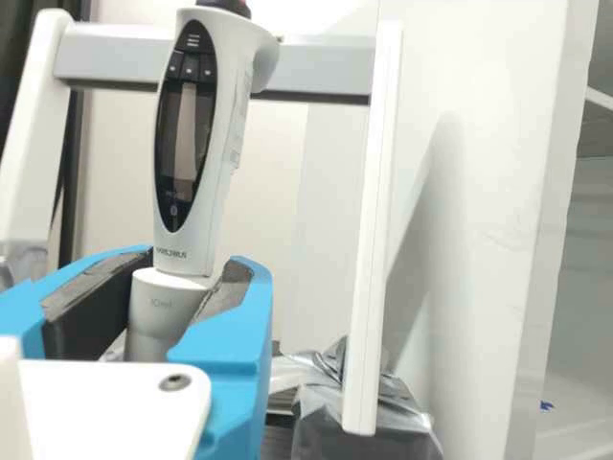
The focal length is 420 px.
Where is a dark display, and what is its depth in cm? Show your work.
Location: (186, 109)
Edge pixels: (169, 230), (198, 22)
Apparent size = √((198 − 169)² + (230 − 22)²) = 210 px
True size ≈ 5.7 cm
Depth = focal length × true size / apparent size = 420 × 5.7 / 210 = 11.4 cm
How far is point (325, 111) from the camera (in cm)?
52.8
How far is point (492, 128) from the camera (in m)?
0.300
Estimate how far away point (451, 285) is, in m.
0.321
